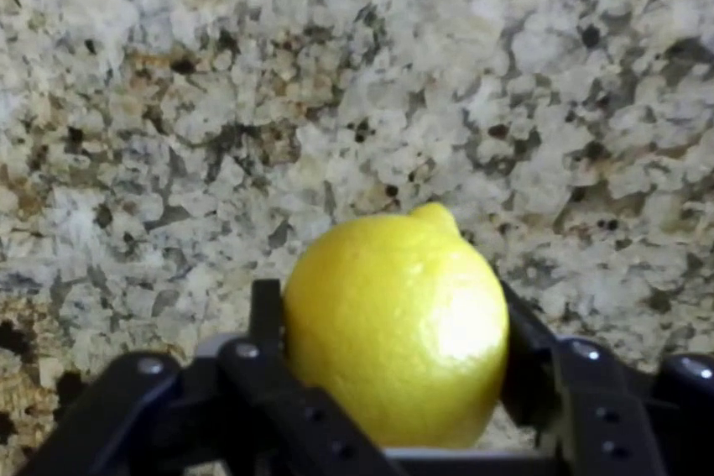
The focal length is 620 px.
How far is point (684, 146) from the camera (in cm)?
20.9
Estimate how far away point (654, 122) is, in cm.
20.7
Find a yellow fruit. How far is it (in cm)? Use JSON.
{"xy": [393, 294], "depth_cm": 13.5}
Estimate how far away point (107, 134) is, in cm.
22.1
